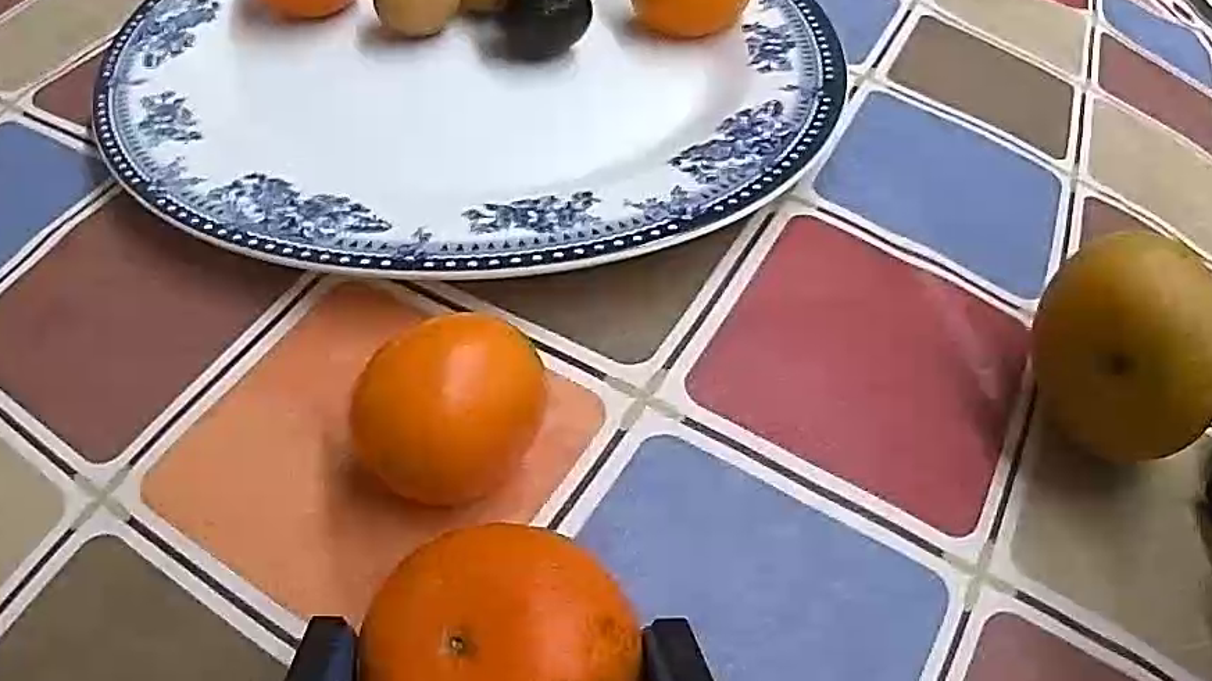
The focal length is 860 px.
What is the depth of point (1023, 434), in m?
0.161
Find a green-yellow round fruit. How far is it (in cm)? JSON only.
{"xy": [1134, 330], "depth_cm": 12.9}
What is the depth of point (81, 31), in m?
0.262
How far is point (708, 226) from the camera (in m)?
0.175
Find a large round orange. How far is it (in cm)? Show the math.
Location: (503, 637)
Edges: (361, 669), (639, 669)
Apparent span = 639 - 361 = 278 px
Actual span ≈ 3.8 cm
Depth = focal length * actual span / apparent span = 860 * 3.8 / 278 = 11.8 cm
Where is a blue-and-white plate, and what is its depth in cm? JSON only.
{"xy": [340, 143], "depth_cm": 20.8}
